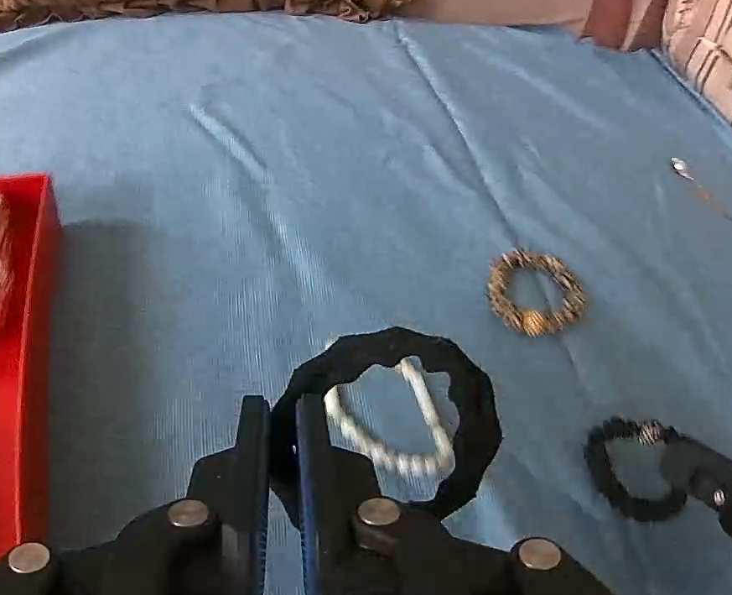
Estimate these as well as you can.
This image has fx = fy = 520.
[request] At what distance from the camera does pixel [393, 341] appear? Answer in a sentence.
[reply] The camera is 5.0 in from pixel [393, 341].
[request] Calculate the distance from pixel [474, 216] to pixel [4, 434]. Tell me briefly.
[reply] Somewhere around 10.6 in.
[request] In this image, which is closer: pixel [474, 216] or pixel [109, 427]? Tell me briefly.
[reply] Going with pixel [109, 427].
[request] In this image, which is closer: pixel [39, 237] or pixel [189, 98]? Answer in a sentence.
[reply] Pixel [39, 237] is nearer the lens.
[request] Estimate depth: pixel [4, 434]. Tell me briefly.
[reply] About 6.2 in.
